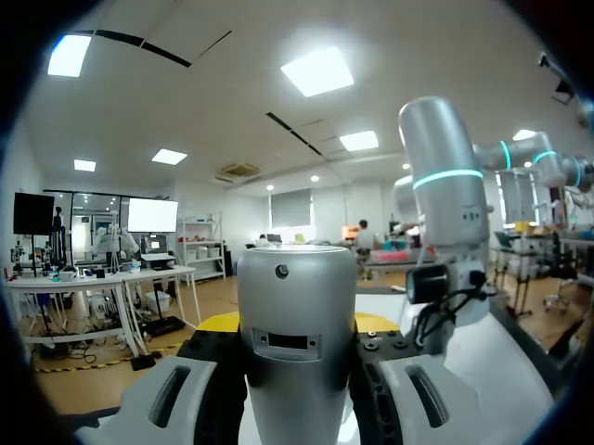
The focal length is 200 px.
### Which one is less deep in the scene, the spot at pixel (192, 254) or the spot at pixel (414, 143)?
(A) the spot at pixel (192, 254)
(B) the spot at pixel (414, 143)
B

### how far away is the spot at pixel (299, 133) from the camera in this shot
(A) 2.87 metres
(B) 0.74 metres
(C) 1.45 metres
A

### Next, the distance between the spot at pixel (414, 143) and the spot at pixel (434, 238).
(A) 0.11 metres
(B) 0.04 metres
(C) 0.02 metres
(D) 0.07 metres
A

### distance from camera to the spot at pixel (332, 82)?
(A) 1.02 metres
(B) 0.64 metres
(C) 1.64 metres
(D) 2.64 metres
C

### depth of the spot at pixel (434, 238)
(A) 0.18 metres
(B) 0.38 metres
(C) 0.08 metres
A

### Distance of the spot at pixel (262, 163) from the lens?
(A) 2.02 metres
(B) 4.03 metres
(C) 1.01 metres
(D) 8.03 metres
B

